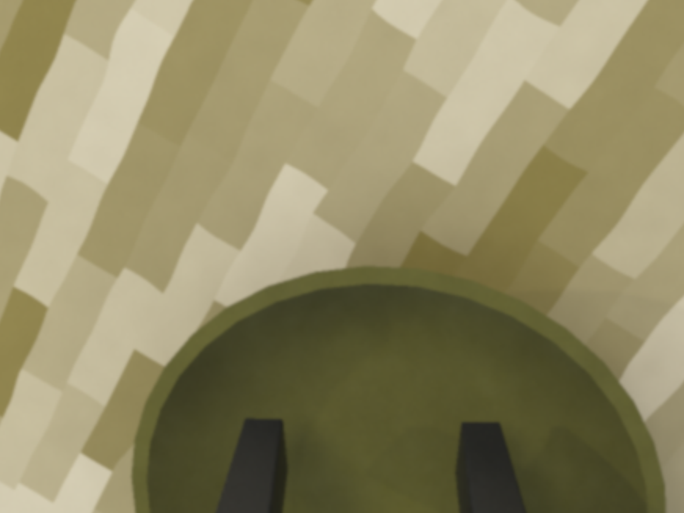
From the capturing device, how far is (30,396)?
15.5 cm

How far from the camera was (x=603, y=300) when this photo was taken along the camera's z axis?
13.0cm

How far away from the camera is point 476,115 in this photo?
0.408 feet

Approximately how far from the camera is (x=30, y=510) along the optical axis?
6.48 inches

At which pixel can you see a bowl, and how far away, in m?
[391, 462], 0.141 m

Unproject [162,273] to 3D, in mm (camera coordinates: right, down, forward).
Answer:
(-35, 3, 142)

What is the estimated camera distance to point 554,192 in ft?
0.413

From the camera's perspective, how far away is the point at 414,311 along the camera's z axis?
126 mm

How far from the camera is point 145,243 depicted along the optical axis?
0.462 feet

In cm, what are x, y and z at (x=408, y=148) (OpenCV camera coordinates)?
(1.2, -1.9, 12.8)

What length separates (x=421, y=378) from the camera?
0.135 metres
